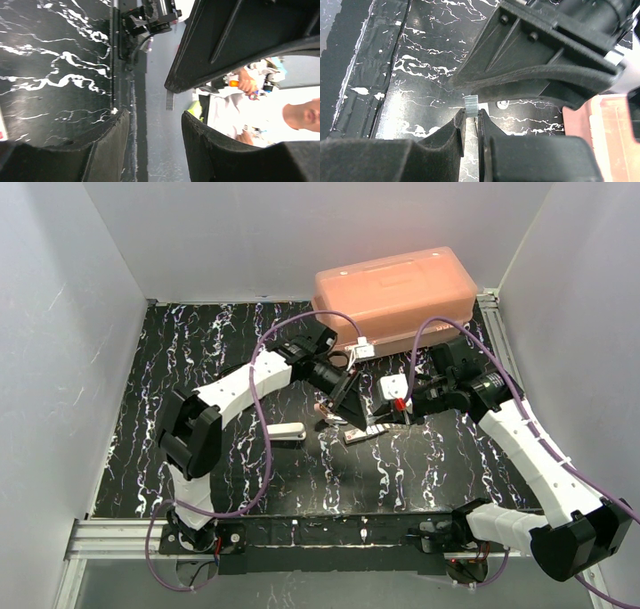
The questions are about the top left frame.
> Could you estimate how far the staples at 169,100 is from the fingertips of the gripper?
2.6 cm
